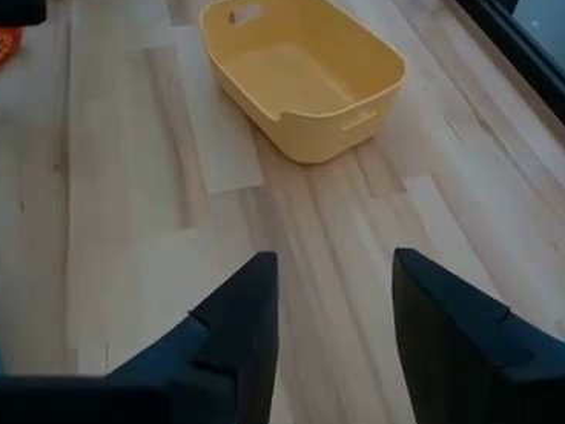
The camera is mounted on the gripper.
[request] what is distance of the yellow bin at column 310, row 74 to the camera
Options: 0.951m | 0.433m
[reply] 0.433m
[request] Is the gripper lined up with the yellow bin to within 0.045m?
Options: No | Yes
[reply] Yes
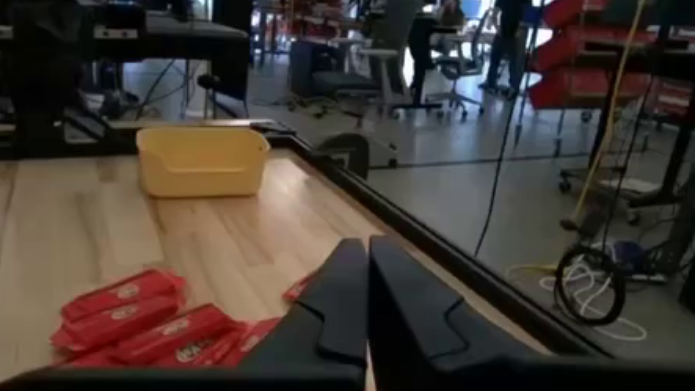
[request] what is distance of the red candy packet at column 151, row 285 to the camera
Options: 0.402m | 0.774m
[reply] 0.402m
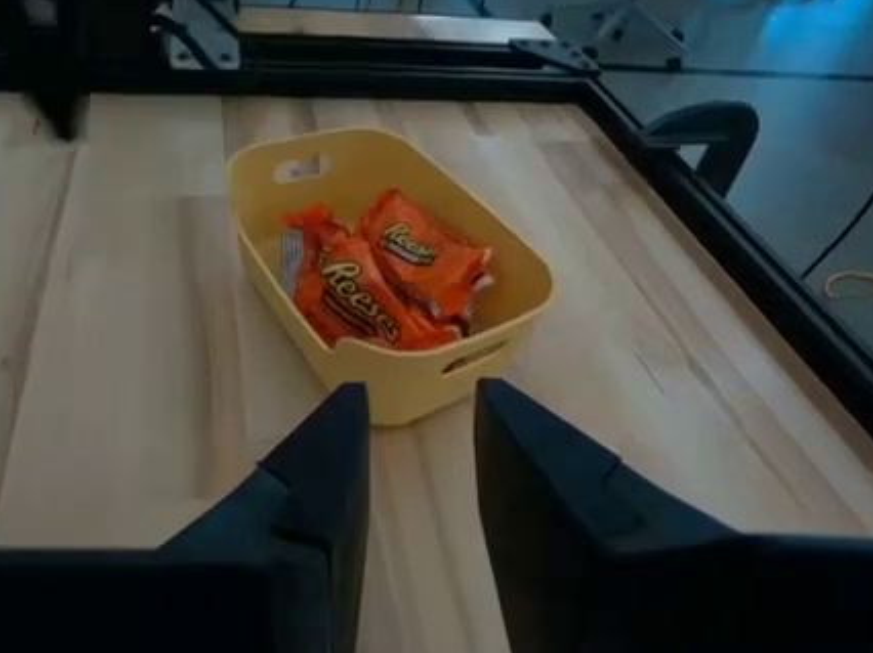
[request] what is distance of the yellow bin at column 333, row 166 to the camera
Options: 0.207m | 1.054m | 0.613m | 0.356m
[reply] 0.356m
